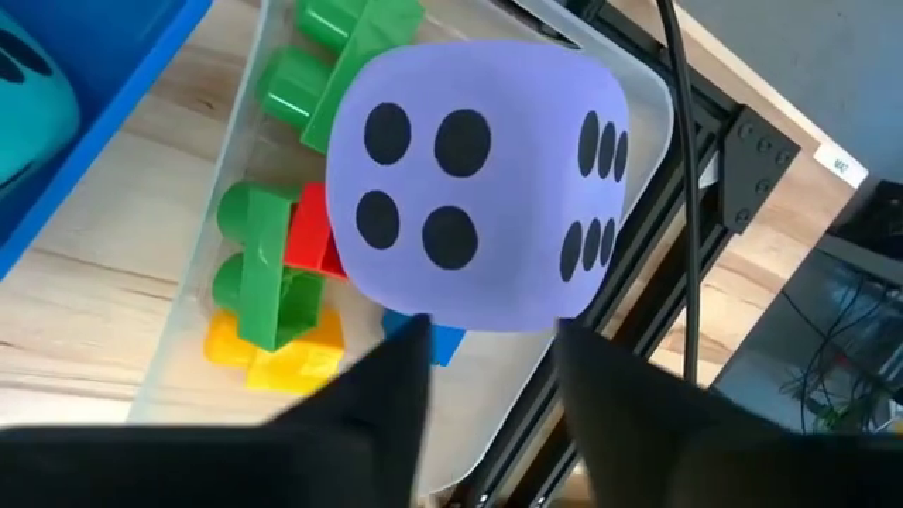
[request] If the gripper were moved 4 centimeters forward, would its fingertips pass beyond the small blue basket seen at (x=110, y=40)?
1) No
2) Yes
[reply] 1
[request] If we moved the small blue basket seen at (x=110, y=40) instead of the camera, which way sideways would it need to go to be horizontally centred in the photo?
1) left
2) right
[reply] 2
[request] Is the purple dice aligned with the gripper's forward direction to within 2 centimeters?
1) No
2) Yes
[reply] 1
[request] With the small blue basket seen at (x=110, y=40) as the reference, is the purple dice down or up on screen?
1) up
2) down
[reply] 2
